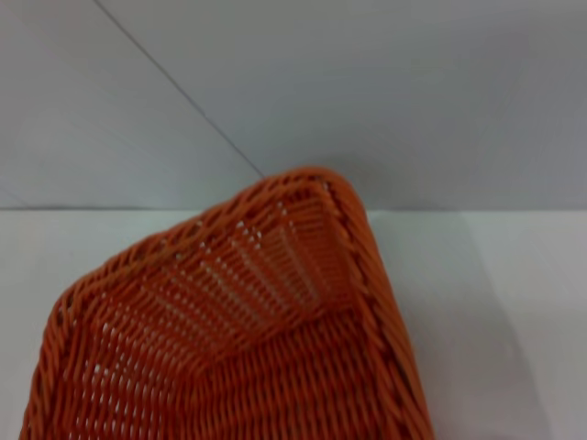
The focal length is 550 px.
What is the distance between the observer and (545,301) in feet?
0.968

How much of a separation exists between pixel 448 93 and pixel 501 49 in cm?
3.4

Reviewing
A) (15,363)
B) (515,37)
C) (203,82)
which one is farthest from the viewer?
(15,363)

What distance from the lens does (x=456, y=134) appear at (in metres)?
0.273

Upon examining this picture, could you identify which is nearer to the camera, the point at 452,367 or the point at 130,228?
the point at 452,367

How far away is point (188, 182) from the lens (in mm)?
416

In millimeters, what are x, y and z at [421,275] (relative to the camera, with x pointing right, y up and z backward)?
(73, -33, -335)

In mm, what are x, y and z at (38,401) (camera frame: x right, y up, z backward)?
(-141, -97, -302)

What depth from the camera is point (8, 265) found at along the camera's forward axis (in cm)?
58.8

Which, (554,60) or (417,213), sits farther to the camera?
(417,213)

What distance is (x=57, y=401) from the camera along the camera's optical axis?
11.96 inches

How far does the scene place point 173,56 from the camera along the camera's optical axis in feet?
0.929

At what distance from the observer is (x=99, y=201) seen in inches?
20.26

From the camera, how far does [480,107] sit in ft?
0.829

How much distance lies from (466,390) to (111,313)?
21.1 cm

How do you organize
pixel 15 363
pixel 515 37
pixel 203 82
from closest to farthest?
pixel 515 37 → pixel 203 82 → pixel 15 363

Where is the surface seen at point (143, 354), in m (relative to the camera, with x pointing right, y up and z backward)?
(-0.100, -0.085, -0.356)

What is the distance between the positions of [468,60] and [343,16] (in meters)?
0.054

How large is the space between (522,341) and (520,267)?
0.042 meters

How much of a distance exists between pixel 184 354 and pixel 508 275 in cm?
20.9

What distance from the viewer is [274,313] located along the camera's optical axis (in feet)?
1.170

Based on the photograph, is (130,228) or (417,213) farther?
(130,228)

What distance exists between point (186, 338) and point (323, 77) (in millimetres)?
197
